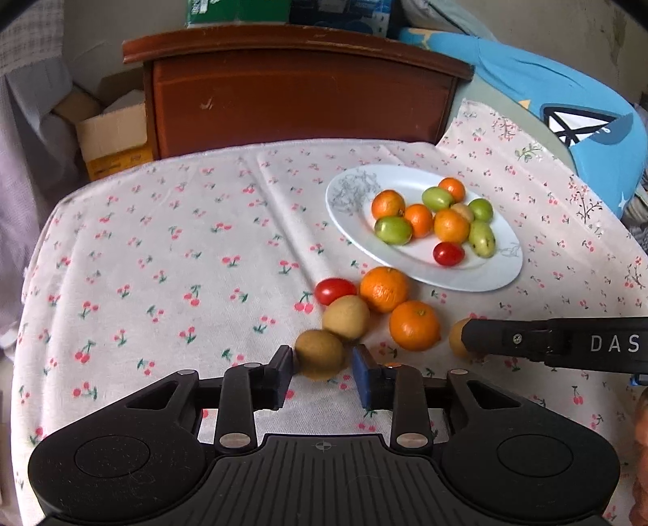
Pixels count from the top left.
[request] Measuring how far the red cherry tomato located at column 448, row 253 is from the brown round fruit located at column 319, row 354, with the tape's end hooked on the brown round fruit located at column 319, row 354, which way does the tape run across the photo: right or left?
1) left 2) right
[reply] 2)
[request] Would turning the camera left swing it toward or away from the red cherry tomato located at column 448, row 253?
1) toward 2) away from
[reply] 2)
